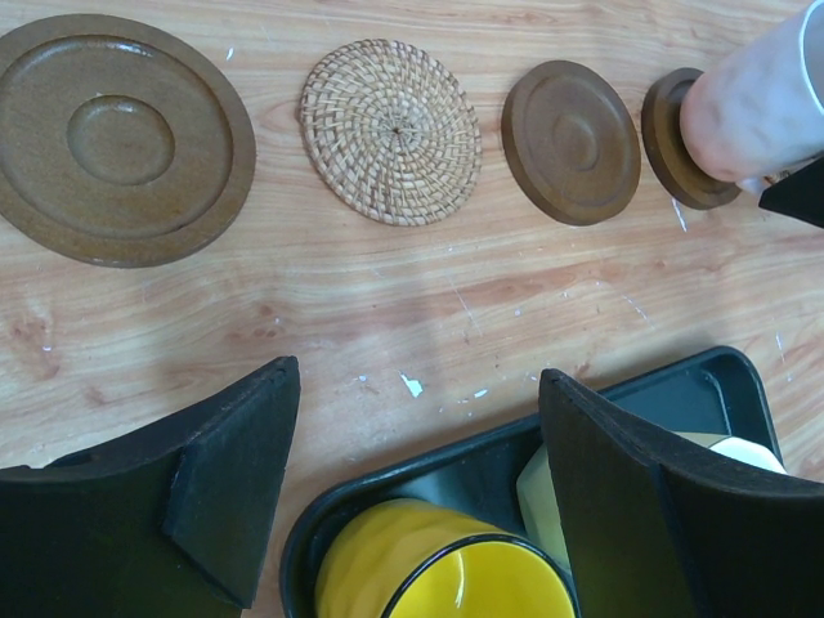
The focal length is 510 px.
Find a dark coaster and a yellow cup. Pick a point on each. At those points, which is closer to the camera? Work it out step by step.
Dark coaster: pixel (571, 140), depth ~ 32.6 cm
Yellow cup: pixel (410, 559), depth ~ 17.5 cm
Compare the depths: 17.5 < 32.6
Closer: yellow cup
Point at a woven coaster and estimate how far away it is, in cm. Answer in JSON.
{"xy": [388, 116], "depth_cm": 27.4}
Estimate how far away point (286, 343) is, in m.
0.241
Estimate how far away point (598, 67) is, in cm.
35.7
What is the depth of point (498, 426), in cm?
26.0
